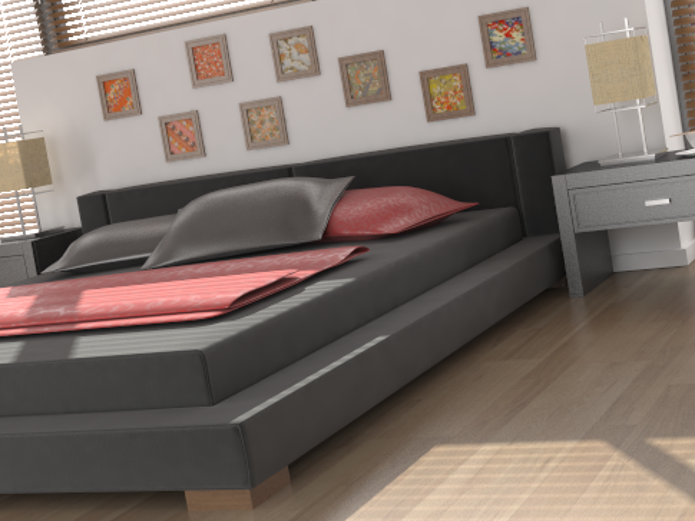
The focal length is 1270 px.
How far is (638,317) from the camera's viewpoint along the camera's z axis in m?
3.83

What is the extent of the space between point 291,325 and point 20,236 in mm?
2749

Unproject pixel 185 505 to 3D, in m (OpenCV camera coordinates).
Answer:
(-0.34, 0.52, 2.74)

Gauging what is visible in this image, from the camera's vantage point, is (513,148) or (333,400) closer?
(333,400)

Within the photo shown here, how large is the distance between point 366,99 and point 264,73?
0.48 meters

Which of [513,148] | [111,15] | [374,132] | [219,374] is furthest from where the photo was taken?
[111,15]

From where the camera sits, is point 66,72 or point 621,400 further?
point 66,72

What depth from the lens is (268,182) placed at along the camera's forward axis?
14.9 ft

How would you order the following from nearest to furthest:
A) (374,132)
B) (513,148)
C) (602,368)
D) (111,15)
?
(602,368) → (513,148) → (374,132) → (111,15)

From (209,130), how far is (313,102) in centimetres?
51

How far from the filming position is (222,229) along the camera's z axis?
175 inches

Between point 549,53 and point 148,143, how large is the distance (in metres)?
1.85

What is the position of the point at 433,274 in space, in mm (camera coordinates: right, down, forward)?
(263, 41, 3876)

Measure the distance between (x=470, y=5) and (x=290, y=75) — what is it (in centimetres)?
83

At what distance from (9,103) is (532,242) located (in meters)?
3.01

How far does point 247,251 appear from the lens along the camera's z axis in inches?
173

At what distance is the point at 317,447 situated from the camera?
119 inches

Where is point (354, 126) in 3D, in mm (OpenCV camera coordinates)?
(29, -537, 5066)

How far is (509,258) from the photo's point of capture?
418 centimetres

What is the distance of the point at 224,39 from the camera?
525 cm

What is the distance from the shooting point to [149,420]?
9.01 ft

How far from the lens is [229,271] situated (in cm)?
385

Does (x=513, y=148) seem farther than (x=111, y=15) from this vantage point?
No
